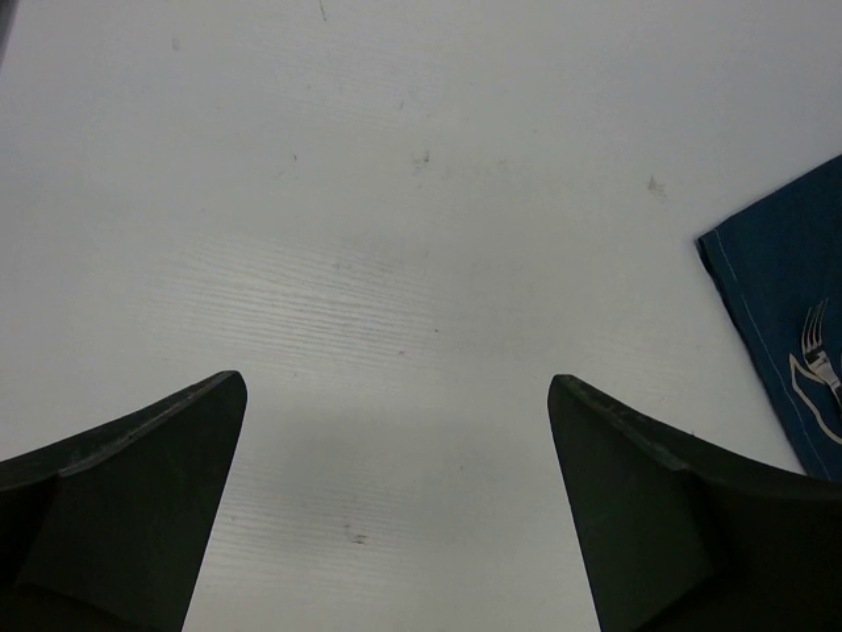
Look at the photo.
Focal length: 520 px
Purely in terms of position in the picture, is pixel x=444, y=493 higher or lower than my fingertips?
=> lower
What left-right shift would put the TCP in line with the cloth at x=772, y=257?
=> right by 30.5cm
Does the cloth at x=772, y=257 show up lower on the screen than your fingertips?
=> no
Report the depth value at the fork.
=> 42.9cm
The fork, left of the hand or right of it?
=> right
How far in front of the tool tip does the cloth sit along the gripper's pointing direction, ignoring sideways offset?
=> 23.5cm
